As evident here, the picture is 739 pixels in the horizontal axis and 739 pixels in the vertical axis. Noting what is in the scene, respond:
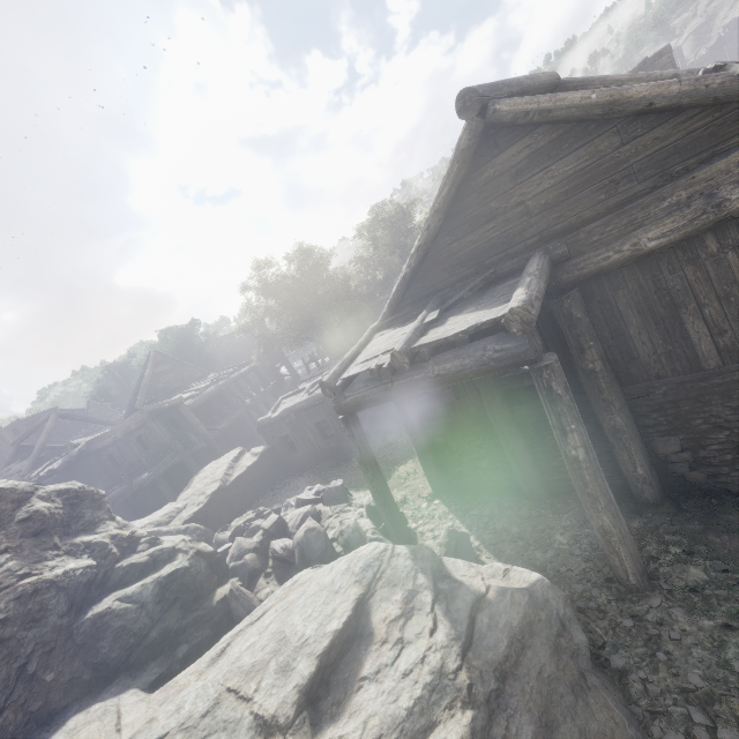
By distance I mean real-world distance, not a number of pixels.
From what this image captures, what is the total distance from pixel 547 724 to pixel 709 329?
5.87m

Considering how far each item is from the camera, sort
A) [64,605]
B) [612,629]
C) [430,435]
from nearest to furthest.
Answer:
[612,629] → [64,605] → [430,435]

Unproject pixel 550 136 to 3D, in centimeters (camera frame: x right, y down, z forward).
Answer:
(284, -365, 580)

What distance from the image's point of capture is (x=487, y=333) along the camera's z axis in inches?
304

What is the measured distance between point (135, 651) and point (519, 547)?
24.9ft

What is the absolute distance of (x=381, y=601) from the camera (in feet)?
18.4

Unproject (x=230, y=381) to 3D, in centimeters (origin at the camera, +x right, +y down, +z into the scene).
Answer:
(-1011, 88, 2684)

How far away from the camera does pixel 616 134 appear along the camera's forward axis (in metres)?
5.40

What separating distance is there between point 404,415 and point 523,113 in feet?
22.2

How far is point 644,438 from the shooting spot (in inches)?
268

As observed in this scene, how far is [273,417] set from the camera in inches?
667

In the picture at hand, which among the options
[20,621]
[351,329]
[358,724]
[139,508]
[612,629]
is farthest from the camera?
[351,329]

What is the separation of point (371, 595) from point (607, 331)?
5.96 meters

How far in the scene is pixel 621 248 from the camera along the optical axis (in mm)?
5867

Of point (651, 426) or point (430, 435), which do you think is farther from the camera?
point (430, 435)

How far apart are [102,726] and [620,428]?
9359 mm

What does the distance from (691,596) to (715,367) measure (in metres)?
3.38

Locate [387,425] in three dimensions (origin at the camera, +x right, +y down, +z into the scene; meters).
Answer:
(0.82, 2.57, 16.95)

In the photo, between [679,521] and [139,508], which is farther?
[139,508]

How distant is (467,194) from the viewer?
6879 mm

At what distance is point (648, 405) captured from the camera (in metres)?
6.58

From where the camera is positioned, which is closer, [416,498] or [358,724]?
[358,724]

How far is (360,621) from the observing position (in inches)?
216
